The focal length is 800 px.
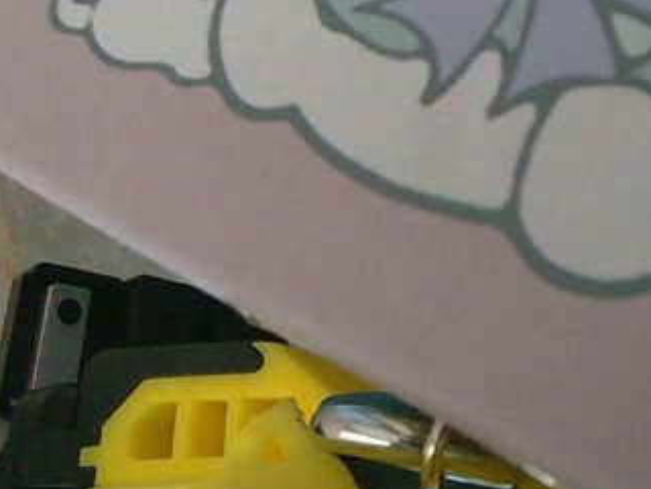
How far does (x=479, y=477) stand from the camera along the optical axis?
0.263ft

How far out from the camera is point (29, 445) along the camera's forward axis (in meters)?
0.171

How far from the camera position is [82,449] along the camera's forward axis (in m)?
0.164

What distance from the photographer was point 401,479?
83 mm

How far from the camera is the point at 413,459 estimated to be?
0.085m

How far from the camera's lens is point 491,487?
0.258 feet

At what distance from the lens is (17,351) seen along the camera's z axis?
19.3cm

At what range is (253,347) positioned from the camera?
15.4cm

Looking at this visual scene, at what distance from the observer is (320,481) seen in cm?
8.0
